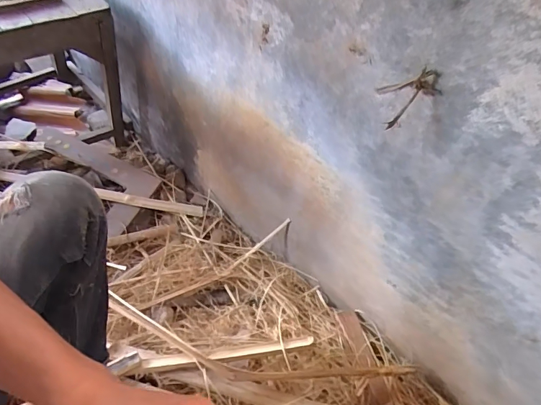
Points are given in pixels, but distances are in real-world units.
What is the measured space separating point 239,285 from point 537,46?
0.690 m

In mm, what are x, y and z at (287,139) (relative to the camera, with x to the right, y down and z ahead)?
(30, -118, 767)

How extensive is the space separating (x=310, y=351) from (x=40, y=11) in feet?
3.048

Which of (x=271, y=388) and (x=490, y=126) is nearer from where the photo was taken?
(x=490, y=126)

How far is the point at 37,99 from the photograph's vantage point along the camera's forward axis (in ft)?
4.222

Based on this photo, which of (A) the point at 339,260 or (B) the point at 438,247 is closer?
(B) the point at 438,247

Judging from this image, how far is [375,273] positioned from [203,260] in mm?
391

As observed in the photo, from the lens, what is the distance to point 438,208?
621 millimetres

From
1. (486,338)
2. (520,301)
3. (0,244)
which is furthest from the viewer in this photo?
(486,338)

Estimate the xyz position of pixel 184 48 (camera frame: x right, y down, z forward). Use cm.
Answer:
(-19.7, -34.9, 90.2)

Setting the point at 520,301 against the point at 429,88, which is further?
the point at 520,301

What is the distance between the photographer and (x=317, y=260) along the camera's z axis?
2.981 ft

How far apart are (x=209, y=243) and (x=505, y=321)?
0.596 metres

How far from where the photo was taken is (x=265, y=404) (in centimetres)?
73.7

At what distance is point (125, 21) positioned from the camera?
1.021 meters

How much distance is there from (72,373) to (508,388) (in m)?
0.666

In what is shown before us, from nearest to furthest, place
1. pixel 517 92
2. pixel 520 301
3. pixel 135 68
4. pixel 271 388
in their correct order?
pixel 517 92 → pixel 520 301 → pixel 271 388 → pixel 135 68

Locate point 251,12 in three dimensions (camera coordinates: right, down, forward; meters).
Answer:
(-0.034, -0.327, 0.694)

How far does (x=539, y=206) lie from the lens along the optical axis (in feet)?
1.724

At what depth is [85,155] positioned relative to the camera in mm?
1092

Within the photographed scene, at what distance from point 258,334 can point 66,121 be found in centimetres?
94.1

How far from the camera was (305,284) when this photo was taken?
3.121 feet

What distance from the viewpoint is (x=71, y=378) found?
0.283m
